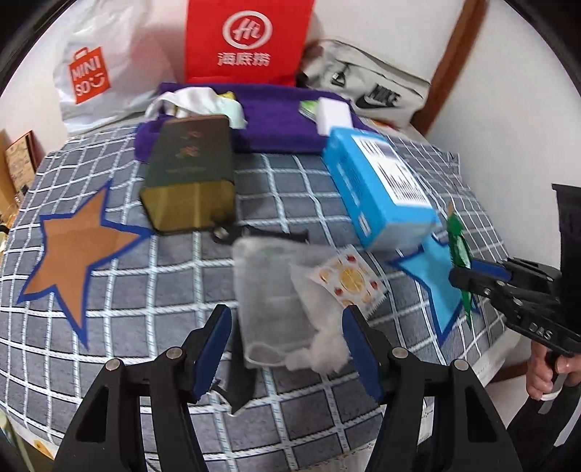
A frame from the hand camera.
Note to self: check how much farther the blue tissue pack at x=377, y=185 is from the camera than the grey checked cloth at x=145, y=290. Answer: Roughly 0.041 m
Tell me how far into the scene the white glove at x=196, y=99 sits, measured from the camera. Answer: Roughly 0.238 m
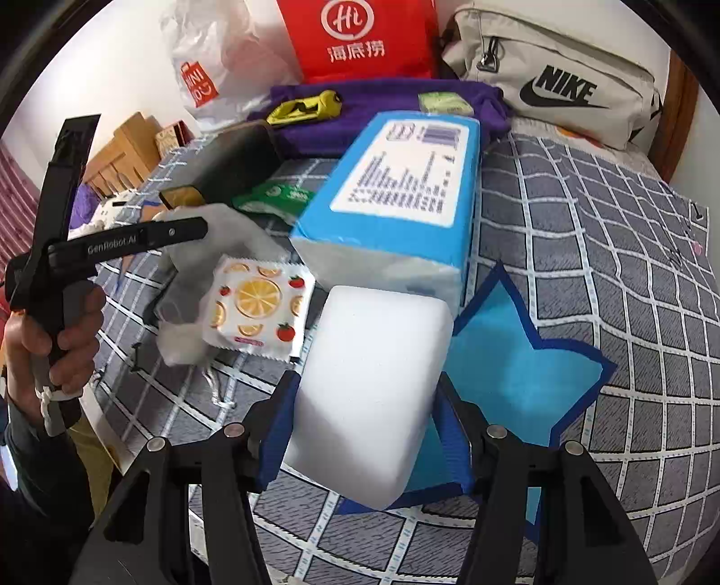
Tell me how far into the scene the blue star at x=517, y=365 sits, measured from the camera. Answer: Roughly 0.133 m
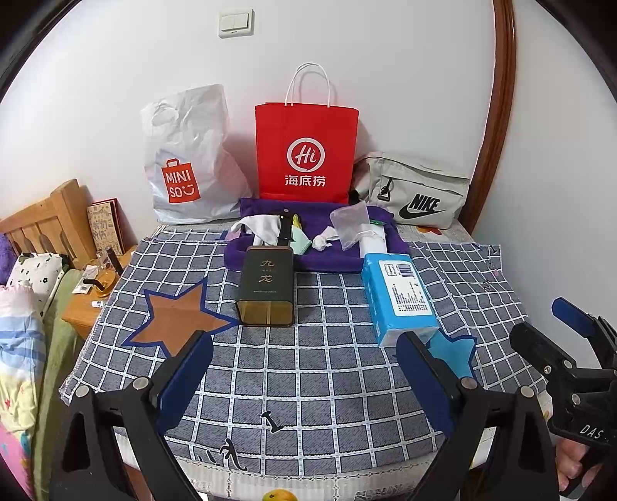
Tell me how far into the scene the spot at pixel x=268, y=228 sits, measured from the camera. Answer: Roughly 0.449 m
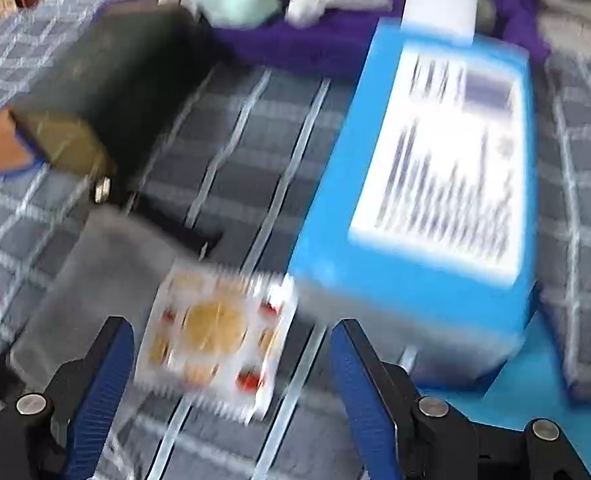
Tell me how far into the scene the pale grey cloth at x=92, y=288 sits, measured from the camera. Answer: Roughly 0.197 m
